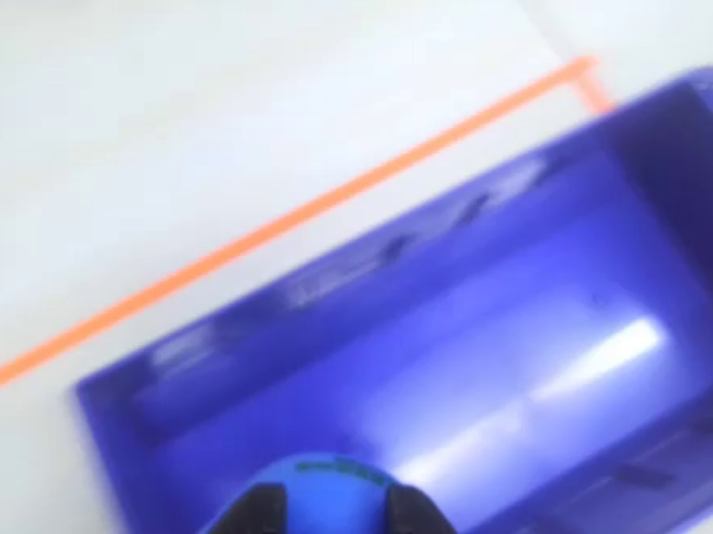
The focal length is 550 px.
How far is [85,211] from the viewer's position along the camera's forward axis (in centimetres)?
32.8

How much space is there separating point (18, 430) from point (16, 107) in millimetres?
224

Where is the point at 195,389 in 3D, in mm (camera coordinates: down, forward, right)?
(63, 275, -83)

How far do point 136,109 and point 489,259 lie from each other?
0.816ft

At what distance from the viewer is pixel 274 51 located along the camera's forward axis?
0.406 meters

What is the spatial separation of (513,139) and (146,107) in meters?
0.240

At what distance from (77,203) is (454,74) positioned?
0.263 meters

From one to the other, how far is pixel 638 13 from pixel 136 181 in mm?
371

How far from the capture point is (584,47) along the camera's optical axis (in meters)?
0.425

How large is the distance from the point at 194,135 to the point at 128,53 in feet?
0.303

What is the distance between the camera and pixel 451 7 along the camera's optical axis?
0.439 m

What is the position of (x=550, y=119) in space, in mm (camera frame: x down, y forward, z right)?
(-92, 390, 121)

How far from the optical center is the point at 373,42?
16.37 inches

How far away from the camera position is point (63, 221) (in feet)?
1.061

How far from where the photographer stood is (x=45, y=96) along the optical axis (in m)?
0.371

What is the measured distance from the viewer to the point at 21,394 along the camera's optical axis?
0.274m

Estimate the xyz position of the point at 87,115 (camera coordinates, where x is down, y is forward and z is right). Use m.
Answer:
(-0.102, 0.365, -0.180)

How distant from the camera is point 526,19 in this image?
43.6 centimetres
